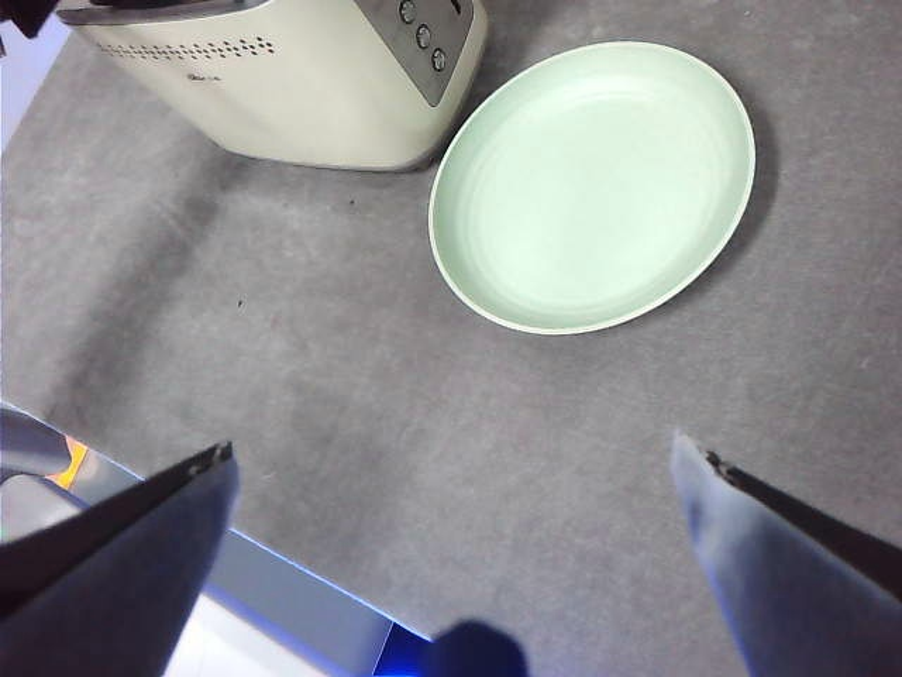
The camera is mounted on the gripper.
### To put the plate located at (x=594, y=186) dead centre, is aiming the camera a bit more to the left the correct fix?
no

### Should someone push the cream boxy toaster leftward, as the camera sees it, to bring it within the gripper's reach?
no

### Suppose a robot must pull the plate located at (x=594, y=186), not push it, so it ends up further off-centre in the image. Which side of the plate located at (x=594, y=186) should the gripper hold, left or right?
right

